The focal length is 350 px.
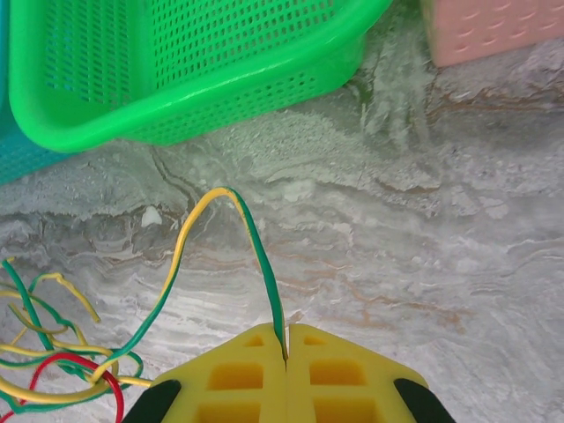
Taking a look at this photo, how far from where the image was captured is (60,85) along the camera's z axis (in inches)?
9.86

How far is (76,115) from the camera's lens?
246mm

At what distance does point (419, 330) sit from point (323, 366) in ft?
0.519

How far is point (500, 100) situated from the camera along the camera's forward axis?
214mm

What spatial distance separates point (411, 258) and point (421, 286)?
0.059 feet

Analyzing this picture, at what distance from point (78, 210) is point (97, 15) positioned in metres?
0.175

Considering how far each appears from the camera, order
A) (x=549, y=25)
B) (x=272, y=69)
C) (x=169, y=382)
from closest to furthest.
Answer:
(x=169, y=382), (x=272, y=69), (x=549, y=25)

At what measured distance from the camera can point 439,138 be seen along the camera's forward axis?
223mm

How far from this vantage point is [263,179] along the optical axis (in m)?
0.262

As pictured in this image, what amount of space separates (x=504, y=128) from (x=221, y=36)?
230mm

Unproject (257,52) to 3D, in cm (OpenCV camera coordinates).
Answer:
(-2.1, -13.0, 27.8)

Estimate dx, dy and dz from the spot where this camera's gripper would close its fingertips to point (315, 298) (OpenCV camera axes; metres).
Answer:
(0.020, 0.023, 0.139)

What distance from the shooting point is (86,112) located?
0.258m

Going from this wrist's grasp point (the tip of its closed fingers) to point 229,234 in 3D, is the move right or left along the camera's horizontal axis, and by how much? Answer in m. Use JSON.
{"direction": "left", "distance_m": 0.042}

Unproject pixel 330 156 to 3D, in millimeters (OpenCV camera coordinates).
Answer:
(34, -40, 247)

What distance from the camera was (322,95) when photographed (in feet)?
0.846

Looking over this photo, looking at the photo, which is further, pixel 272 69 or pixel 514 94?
pixel 514 94

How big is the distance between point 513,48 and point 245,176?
19.7cm

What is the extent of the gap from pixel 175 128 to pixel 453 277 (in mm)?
208

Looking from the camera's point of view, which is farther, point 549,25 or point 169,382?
point 549,25

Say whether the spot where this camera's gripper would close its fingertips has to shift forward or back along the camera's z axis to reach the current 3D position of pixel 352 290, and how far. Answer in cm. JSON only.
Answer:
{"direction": "forward", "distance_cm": 13.1}

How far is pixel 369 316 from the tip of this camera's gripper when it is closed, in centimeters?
13.9

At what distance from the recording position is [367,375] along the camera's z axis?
0.215 feet

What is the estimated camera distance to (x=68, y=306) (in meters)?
0.309

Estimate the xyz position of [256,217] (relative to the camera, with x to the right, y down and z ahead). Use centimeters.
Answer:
(-2.0, 0.4, 25.9)

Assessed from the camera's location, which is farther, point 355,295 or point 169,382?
point 355,295

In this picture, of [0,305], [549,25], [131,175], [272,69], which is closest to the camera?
[272,69]
